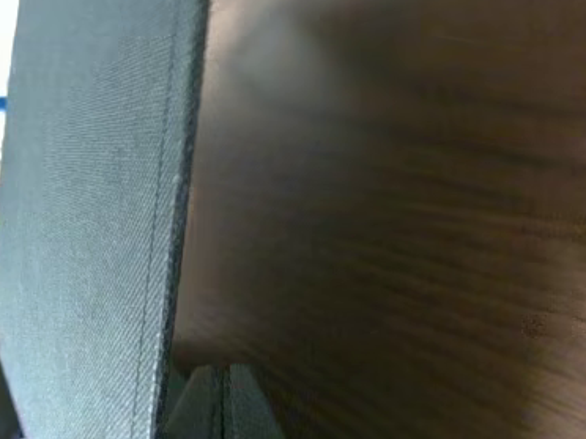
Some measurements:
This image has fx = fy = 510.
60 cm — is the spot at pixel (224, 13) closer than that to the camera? yes
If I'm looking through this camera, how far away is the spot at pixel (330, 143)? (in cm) 19.7 cm
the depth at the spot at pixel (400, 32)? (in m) 0.181 m
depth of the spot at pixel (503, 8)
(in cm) 15.4 cm
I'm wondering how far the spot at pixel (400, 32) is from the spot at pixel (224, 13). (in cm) 13.7 cm
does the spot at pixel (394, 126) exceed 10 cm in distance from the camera yes
